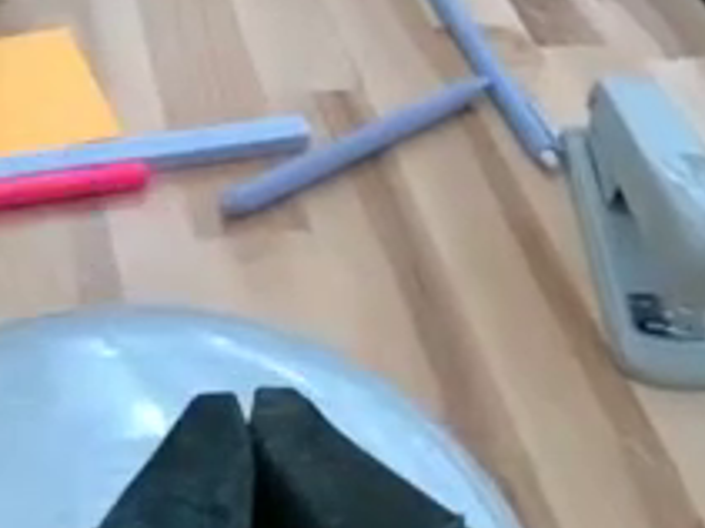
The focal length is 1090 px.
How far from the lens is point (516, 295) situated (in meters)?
0.332

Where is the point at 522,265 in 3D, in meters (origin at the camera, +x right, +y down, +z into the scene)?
(0.049, 0.001, 0.340)

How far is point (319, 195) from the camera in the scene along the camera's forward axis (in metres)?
0.344

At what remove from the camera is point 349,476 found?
0.086 m

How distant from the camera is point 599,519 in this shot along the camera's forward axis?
0.290m

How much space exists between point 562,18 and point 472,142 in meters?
0.080

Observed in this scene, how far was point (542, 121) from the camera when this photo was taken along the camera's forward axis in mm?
378

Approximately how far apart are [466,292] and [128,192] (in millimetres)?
105

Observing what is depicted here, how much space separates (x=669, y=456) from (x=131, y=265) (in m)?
0.154

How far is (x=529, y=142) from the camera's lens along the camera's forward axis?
0.372 meters

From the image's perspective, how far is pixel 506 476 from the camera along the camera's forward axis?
0.960ft

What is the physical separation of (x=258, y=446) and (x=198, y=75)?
29.1cm

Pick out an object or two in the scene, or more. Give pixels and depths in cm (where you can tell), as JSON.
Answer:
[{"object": "orange note", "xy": [11, 95], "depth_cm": 34.2}, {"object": "socket dome", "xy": [178, 362]}, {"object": "stapler", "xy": [673, 228]}]

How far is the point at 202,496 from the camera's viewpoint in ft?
0.261

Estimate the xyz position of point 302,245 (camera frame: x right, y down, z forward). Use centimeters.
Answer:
(-1.6, -0.5, 32.9)

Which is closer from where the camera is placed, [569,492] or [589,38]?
[569,492]

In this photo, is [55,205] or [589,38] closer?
[55,205]

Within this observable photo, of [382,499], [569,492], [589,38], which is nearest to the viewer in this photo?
[382,499]
